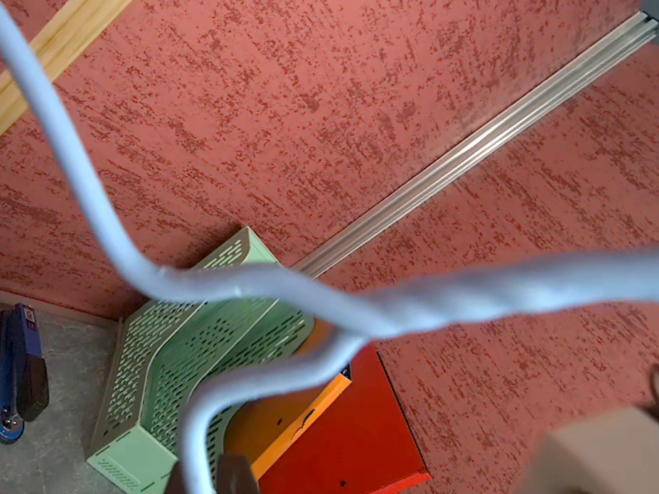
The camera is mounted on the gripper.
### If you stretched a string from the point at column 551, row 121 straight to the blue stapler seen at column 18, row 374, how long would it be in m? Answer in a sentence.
The blue stapler seen at column 18, row 374 lies at a distance from the point at column 551, row 121 of about 0.891 meters.

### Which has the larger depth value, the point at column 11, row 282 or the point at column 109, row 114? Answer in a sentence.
Of the pair the point at column 11, row 282 and the point at column 109, row 114, the one farther out is the point at column 11, row 282.

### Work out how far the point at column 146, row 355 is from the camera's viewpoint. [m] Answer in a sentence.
The point at column 146, row 355 lies at roughly 0.653 meters from the camera.

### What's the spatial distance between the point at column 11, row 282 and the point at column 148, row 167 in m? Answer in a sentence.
Taking depth into account, the point at column 11, row 282 and the point at column 148, row 167 are 0.257 meters apart.

